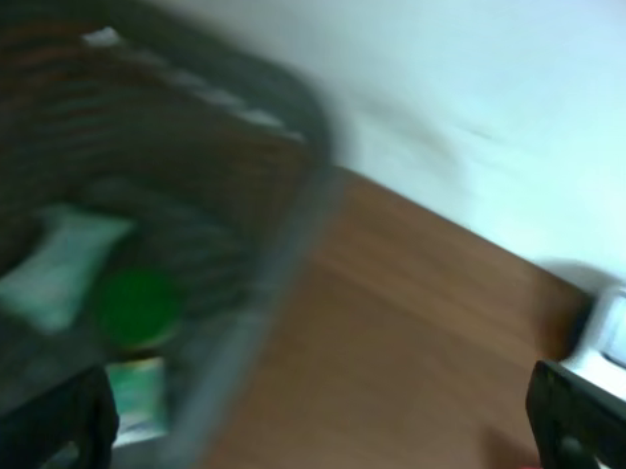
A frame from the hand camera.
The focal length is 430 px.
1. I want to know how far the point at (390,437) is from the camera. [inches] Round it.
19 inches.
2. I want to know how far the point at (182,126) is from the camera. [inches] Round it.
22 inches.
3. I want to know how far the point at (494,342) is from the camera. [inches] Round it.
22 inches.
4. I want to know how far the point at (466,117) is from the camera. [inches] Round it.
18 inches.
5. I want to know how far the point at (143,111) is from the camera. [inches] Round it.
22 inches.
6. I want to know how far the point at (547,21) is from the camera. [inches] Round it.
14 inches.
